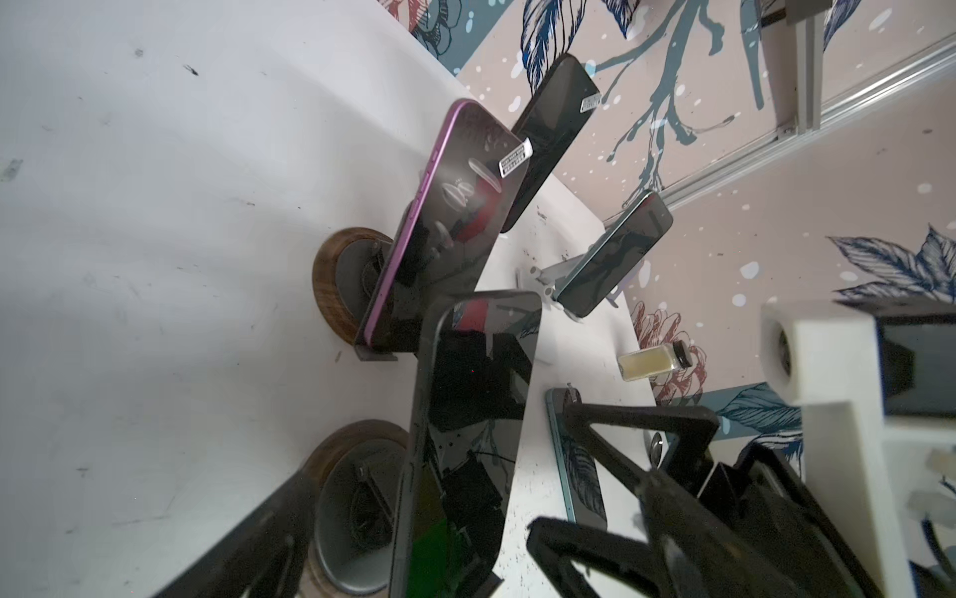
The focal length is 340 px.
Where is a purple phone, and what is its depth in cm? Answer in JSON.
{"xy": [453, 221], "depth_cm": 20.1}
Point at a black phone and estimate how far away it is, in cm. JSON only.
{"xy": [645, 221], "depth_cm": 35.4}
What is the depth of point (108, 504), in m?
0.130
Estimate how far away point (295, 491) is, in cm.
8.5
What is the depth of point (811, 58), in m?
0.519
